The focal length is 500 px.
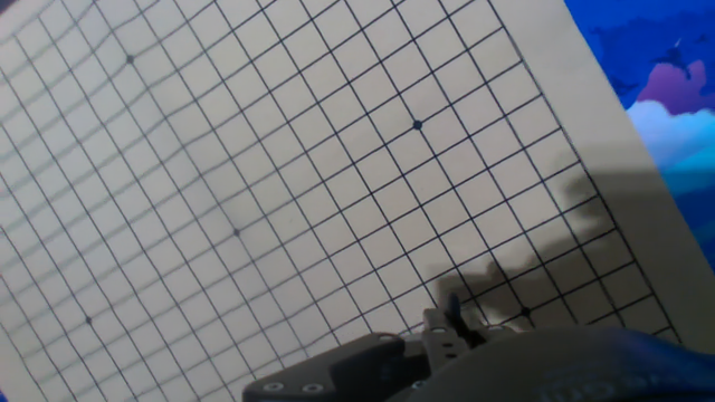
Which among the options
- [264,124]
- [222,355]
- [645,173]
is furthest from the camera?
[222,355]

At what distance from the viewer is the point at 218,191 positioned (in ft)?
1.136

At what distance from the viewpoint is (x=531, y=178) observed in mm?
307

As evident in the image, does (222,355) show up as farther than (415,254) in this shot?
Yes

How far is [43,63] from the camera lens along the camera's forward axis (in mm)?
359

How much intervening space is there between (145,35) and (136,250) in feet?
0.491

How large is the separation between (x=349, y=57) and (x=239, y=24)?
76 millimetres

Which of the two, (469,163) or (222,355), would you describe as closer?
(469,163)

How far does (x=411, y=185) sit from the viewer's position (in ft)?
1.054

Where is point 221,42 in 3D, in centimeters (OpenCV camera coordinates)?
(-9.4, -10.5, 33.2)

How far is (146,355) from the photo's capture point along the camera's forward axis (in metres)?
0.374

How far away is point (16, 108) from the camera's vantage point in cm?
36.7

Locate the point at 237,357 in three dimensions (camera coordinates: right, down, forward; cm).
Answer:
(-9.1, 11.0, 36.1)

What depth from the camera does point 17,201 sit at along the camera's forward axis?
377 millimetres

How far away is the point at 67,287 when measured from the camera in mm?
379

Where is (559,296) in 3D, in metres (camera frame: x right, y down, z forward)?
(0.120, 0.058, 0.314)

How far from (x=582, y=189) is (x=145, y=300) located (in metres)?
0.307

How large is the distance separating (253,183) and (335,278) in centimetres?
8.5

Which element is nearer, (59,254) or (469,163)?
(469,163)

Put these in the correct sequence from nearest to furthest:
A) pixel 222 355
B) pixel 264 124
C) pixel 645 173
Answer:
pixel 645 173, pixel 264 124, pixel 222 355

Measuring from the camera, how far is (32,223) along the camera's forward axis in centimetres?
37.8

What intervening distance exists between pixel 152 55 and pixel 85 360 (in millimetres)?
233

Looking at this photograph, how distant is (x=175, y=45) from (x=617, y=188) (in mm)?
293
